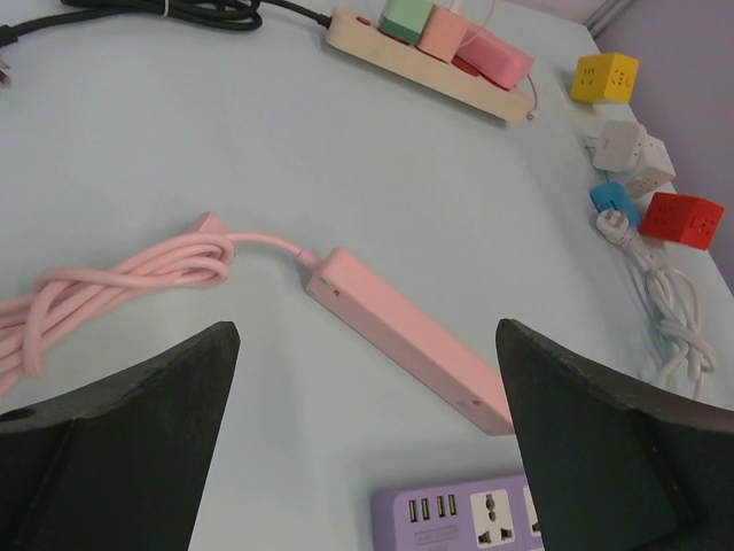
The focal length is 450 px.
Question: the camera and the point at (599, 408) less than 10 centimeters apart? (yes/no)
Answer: Yes.

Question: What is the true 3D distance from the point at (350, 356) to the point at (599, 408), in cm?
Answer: 26.5 centimeters.

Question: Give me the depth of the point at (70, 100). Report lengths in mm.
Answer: 322 millimeters.

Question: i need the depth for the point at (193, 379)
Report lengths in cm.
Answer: 11.6 centimeters.

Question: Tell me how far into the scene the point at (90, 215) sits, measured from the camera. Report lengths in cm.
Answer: 29.7 centimeters.

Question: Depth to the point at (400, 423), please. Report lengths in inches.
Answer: 13.3 inches.

